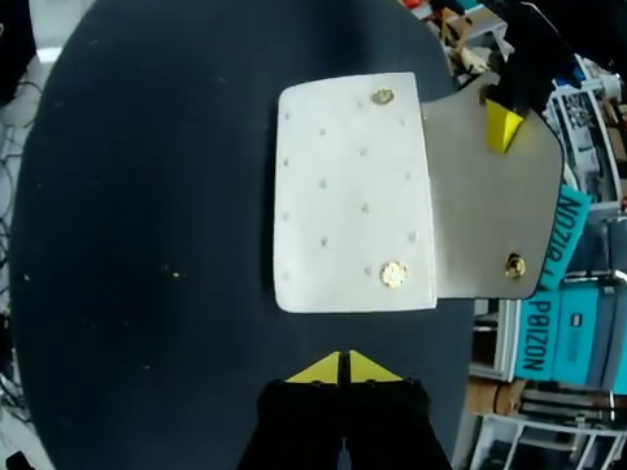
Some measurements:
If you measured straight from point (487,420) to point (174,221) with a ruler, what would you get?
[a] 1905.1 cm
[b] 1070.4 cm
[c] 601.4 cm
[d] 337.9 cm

[d]

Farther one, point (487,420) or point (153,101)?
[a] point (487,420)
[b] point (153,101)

[a]

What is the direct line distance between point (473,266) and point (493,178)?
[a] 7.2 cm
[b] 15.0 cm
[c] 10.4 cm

[a]

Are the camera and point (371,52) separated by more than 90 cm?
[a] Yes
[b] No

[b]

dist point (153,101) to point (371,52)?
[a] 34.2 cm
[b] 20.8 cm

[a]

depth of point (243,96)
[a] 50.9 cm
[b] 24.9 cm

[b]

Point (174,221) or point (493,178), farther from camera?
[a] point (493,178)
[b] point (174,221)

[b]

